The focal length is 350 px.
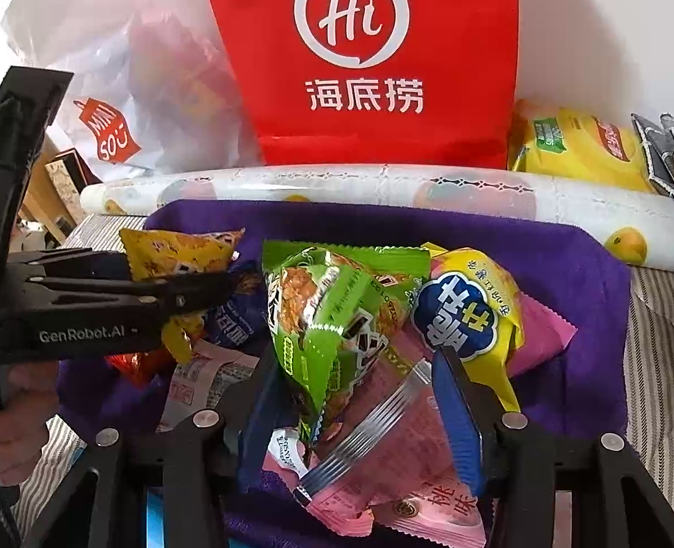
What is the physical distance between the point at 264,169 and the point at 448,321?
199mm

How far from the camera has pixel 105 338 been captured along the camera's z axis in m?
0.102

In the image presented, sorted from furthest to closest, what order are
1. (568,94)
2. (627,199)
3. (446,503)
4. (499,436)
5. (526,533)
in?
(568,94), (627,199), (446,503), (499,436), (526,533)

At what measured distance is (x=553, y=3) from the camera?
189 millimetres

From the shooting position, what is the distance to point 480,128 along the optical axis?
0.217 m

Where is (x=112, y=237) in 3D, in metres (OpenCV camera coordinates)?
(-0.262, -0.040, 0.339)

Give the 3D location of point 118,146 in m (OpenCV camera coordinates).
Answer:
(-0.240, -0.135, 0.304)

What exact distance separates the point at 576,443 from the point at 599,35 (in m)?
0.341

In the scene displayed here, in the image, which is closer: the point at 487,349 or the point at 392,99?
the point at 487,349

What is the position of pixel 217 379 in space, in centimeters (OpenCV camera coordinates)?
(-6.4, 5.6, 17.1)

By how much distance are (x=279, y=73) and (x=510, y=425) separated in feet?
0.904

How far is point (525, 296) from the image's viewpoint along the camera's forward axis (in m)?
0.171

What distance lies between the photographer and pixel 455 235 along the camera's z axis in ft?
0.690

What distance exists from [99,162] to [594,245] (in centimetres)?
50.0

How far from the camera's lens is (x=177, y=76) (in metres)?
0.265

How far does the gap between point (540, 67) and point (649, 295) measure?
22.9 cm

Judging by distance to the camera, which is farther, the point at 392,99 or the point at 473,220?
the point at 392,99

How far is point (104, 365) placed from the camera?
8.09 inches

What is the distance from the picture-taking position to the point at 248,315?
0.209 meters

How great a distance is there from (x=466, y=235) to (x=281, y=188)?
137mm

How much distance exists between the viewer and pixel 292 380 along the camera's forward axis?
0.341ft

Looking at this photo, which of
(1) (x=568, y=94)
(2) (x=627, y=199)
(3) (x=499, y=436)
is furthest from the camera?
(1) (x=568, y=94)
